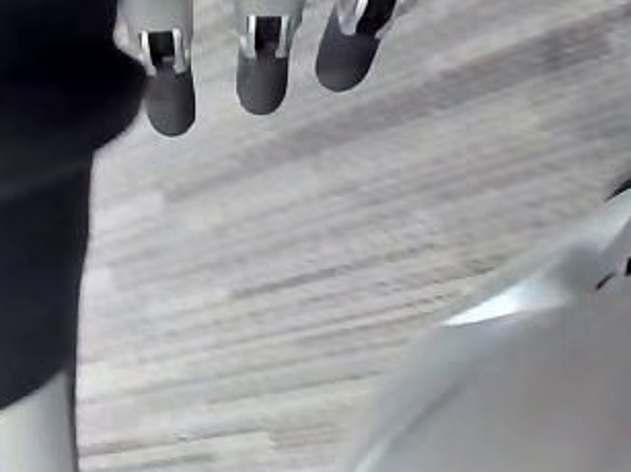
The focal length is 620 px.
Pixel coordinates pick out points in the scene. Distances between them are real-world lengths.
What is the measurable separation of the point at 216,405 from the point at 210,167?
0.883 feet

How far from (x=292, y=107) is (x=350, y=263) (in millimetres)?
174

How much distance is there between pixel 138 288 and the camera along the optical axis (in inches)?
27.72

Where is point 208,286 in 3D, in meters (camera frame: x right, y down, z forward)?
(-0.120, 0.056, 0.686)

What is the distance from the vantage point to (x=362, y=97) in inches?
25.43

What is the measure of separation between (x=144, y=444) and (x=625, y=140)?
0.577 metres

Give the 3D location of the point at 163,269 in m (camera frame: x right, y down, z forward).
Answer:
(-0.176, 0.039, 0.697)

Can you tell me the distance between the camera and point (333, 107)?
25.70 inches

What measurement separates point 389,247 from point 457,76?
17.2cm

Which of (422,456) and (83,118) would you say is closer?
(83,118)

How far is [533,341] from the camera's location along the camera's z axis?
200 mm

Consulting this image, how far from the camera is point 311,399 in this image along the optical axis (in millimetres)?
665

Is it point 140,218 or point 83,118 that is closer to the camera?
point 83,118

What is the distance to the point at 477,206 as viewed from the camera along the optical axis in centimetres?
62.5

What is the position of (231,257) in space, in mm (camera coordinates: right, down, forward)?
(-94, 23, 680)

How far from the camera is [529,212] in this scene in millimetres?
616

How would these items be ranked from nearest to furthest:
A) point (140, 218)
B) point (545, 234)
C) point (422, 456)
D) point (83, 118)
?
point (83, 118) < point (422, 456) < point (545, 234) < point (140, 218)

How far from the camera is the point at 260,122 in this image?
0.670 meters

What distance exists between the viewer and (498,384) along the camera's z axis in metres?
0.192

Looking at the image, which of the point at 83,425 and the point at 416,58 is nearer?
the point at 416,58

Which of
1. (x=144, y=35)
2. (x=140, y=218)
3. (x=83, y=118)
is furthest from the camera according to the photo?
(x=140, y=218)

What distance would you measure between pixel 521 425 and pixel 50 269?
14.3 centimetres

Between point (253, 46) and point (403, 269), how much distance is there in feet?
1.575
